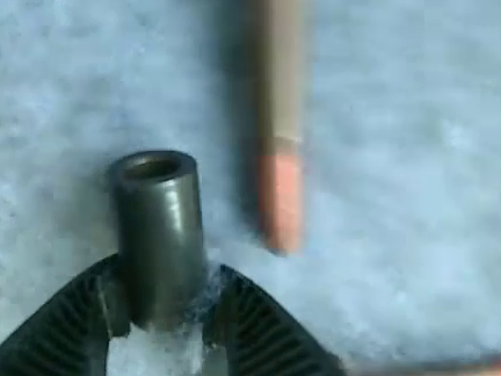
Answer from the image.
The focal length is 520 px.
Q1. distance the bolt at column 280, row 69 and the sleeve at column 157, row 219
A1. 3.6 centimetres or so.

